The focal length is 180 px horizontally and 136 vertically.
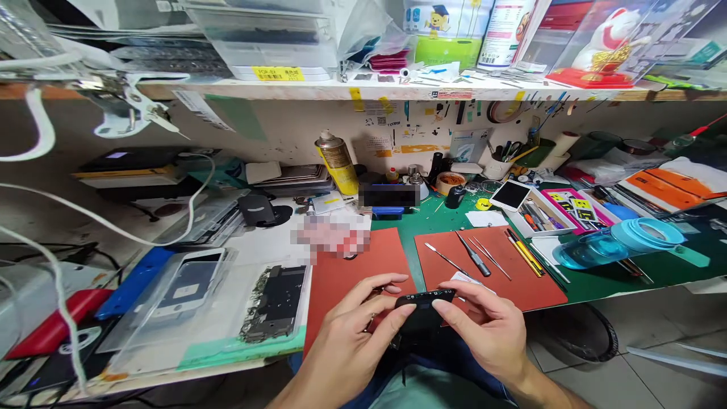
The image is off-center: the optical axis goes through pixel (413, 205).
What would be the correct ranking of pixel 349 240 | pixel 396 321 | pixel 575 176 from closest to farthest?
1. pixel 396 321
2. pixel 349 240
3. pixel 575 176

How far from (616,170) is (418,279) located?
2.283 feet

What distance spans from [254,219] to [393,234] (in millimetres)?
320

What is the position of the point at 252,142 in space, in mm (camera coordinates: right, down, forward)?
(-415, -214, 465)

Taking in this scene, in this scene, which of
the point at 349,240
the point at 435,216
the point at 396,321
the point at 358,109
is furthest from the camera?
the point at 435,216

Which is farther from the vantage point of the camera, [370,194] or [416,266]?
[370,194]

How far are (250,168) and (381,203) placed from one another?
43.1 cm

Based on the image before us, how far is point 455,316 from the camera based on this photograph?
194mm

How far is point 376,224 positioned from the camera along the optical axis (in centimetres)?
46.1

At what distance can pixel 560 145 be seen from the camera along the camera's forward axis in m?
0.542

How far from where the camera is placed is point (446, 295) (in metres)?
0.212

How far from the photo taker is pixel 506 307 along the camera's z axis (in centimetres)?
19.3

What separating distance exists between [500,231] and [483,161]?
1.092 ft

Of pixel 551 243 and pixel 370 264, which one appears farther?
pixel 551 243

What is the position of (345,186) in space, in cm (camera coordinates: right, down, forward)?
(-19.2, -6.7, 50.1)

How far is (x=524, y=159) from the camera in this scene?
583mm

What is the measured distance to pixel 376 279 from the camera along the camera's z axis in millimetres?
220

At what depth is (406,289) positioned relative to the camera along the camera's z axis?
0.347 meters

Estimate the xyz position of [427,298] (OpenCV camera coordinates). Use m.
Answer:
(0.015, 0.139, 0.204)

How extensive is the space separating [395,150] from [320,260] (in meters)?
0.422

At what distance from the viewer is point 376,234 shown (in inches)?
17.42

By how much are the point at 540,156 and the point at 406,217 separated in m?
0.493
